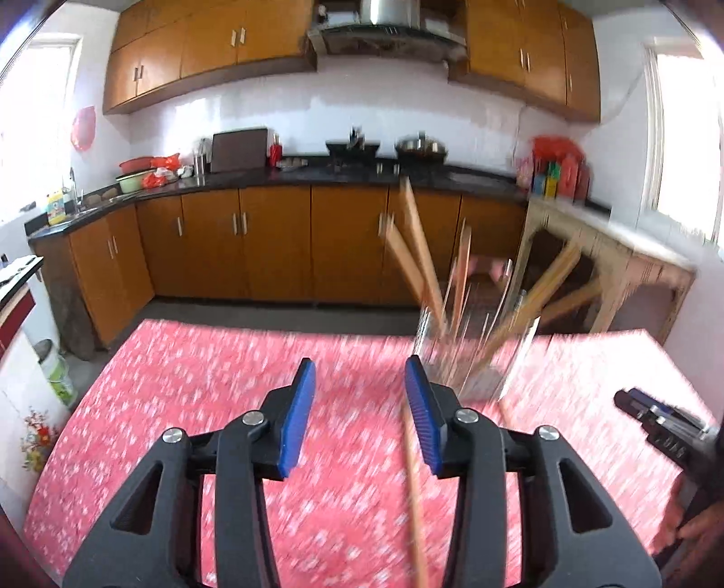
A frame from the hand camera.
Query: Please compare the surface at (520, 277) and the surface at (141, 418) and say which is nearer to the camera.
Result: The surface at (141, 418), by the look of it.
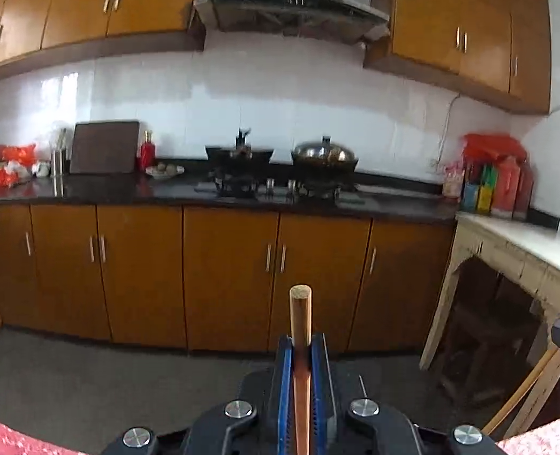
Query: Please compare the surface at (478, 183) and the surface at (325, 215) and say which is nearer to the camera.
Result: The surface at (325, 215), by the look of it.
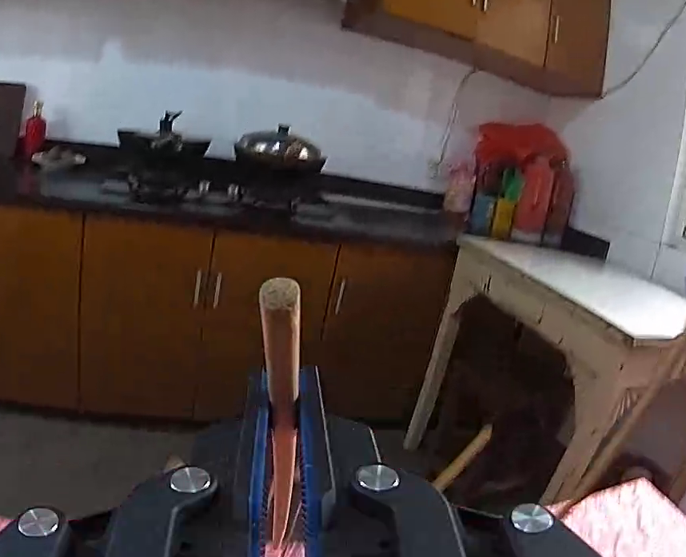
Query: Please compare the surface at (177, 216) and the surface at (420, 382) and say which is nearer to the camera.
Result: The surface at (177, 216), by the look of it.
